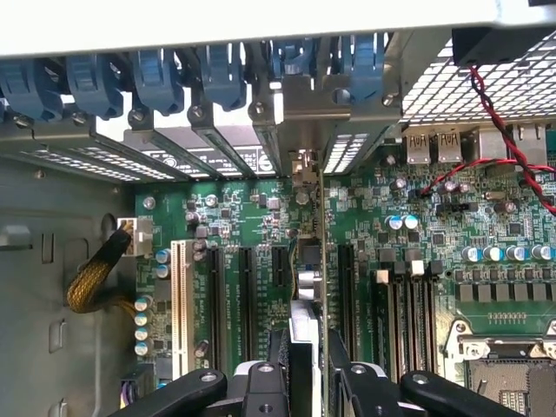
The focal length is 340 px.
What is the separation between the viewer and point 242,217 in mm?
221

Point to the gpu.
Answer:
[310,268]

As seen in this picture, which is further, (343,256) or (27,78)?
(343,256)

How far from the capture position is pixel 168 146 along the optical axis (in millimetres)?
135

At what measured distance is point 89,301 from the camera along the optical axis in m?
0.159

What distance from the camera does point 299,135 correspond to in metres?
0.125

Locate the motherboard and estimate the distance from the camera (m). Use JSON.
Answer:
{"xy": [234, 209], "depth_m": 0.221}

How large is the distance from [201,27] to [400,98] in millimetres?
67

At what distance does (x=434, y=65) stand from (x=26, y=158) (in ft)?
0.522

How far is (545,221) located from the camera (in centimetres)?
20.6

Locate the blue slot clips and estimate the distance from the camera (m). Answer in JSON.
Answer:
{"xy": [218, 73], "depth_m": 0.096}

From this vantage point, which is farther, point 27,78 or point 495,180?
point 495,180

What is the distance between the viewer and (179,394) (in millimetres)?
92

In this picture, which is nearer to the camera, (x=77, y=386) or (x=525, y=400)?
(x=77, y=386)

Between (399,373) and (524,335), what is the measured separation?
3.10 inches

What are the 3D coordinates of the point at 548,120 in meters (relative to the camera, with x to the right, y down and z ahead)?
(0.143, -0.049, 0.178)

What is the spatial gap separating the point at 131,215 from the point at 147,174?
0.047 m

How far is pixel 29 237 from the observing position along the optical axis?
14.9 cm

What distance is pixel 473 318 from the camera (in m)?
0.206

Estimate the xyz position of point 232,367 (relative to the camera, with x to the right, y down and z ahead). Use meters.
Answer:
(-0.028, 0.098, 0.215)
